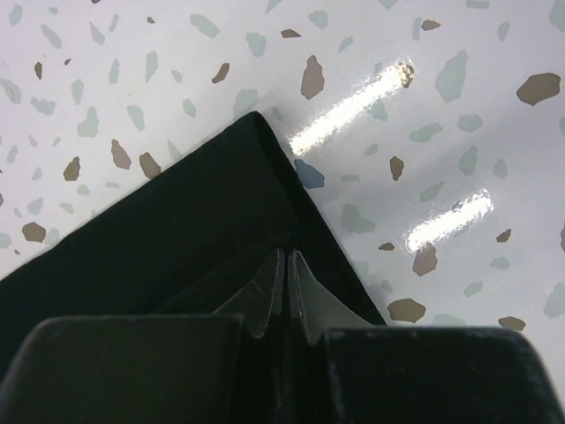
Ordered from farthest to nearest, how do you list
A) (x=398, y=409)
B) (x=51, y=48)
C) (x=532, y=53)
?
(x=51, y=48) > (x=532, y=53) > (x=398, y=409)

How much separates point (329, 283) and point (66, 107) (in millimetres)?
207

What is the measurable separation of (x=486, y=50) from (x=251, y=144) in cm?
13.2

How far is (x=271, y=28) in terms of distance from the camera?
0.628 feet

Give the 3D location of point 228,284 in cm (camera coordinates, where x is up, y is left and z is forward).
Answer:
(-4.3, 3.9, 22.3)

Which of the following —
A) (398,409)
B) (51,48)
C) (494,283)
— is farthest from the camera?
(51,48)

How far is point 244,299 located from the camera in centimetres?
9.2

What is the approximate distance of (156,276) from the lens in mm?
235

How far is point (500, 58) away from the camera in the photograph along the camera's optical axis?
6.75 inches

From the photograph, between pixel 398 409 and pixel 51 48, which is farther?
pixel 51 48

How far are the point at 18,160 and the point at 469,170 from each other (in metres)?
0.30

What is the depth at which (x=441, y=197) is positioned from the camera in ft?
0.62

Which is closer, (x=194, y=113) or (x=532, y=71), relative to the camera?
(x=532, y=71)

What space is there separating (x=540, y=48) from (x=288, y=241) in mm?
162

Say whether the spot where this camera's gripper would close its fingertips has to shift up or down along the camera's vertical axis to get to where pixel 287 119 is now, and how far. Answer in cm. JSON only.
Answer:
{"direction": "up", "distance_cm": 7.4}

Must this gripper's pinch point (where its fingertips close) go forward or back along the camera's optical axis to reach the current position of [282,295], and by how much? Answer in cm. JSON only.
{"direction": "back", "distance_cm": 5.4}

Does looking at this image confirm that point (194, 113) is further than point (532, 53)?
Yes

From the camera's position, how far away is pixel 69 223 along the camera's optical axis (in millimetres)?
246

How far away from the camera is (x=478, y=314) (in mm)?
199

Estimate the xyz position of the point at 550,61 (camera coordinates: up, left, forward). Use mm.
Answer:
(76, -127, 167)

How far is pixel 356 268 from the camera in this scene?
208 millimetres

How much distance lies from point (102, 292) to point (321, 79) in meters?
0.21

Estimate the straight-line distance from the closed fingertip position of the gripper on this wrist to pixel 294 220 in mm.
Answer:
60

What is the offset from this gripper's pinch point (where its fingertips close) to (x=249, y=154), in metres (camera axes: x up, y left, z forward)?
(0.055, 0.022, 0.055)

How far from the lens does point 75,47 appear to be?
0.22 meters

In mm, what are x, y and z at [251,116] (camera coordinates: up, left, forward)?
(59, 22, 202)
